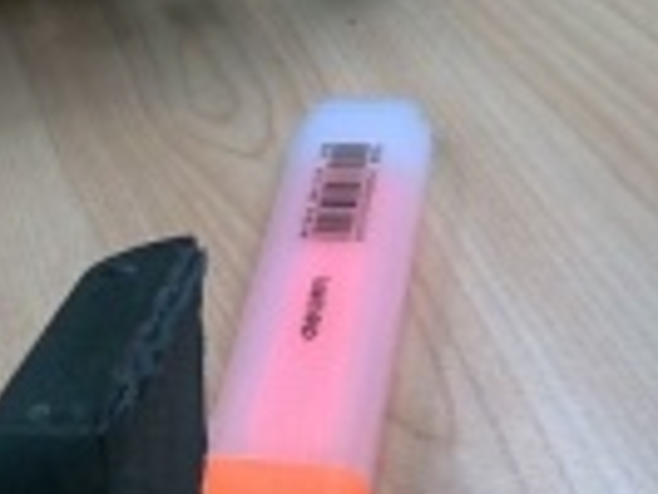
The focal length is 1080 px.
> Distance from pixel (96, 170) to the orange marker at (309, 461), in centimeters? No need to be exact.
~9 cm
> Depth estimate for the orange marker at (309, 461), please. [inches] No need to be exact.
~6 in
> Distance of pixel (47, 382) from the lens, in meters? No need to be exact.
~0.08 m
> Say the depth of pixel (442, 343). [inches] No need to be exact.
~7 in
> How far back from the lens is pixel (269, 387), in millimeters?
~159 mm
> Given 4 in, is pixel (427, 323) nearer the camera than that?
no
